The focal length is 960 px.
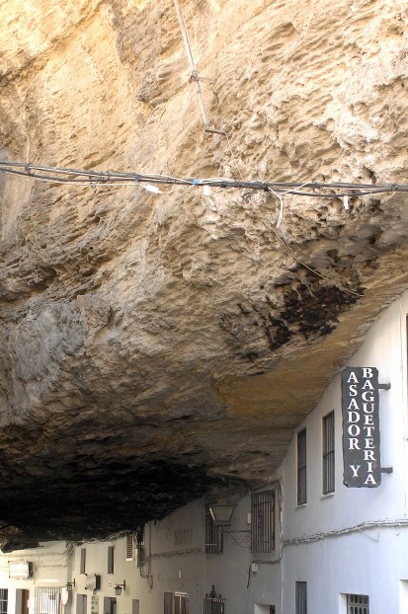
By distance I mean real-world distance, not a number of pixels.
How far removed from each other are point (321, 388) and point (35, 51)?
5124 millimetres

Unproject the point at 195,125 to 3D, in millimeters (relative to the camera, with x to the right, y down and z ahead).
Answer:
(-79, -1582, 8524)

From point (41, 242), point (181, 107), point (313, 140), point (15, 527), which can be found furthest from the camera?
point (15, 527)

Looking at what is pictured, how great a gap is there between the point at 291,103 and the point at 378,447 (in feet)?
10.5

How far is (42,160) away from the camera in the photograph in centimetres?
1152

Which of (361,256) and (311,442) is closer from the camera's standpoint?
(361,256)

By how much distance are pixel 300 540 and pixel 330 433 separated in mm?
1733

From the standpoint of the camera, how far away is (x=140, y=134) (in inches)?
398

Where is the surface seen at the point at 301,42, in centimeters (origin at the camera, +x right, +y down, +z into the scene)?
(74, -201, 747)

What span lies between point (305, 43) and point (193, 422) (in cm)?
580

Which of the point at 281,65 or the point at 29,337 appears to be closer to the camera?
the point at 281,65

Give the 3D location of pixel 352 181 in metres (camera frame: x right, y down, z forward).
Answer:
(1.11, -0.94, 7.31)

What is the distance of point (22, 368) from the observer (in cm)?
1205

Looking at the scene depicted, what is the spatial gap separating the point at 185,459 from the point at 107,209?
5.29 m

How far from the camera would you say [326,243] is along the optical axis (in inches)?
311

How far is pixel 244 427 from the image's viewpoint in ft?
41.1

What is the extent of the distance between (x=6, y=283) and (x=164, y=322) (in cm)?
304

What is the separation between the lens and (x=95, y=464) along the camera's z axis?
14.7 metres

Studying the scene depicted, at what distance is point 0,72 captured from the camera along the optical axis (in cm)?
1161

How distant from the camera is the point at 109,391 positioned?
35.9 ft

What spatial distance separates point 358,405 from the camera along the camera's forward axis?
873 centimetres

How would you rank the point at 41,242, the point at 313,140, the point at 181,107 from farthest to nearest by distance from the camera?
1. the point at 41,242
2. the point at 181,107
3. the point at 313,140
